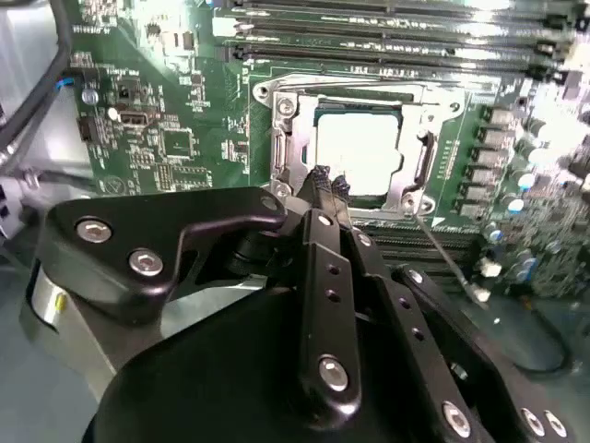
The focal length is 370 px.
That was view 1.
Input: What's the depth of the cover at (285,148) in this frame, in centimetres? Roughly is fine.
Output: 19 centimetres
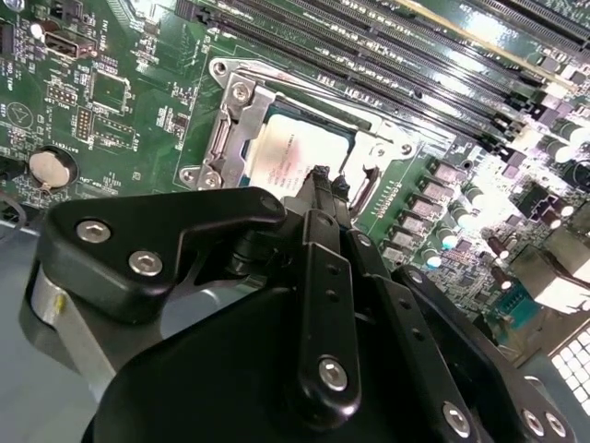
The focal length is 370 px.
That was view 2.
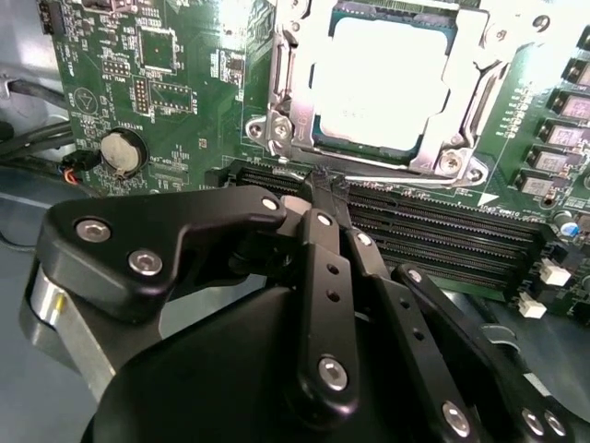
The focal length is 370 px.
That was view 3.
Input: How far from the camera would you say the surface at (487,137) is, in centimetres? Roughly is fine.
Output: 14 centimetres
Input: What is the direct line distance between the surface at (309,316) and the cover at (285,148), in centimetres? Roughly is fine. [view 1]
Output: 13 centimetres
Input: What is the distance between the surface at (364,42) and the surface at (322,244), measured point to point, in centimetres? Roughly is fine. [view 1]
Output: 11 centimetres
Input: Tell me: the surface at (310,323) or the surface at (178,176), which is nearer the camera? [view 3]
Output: the surface at (310,323)
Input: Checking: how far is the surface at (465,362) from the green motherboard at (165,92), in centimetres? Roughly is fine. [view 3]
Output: 15 centimetres
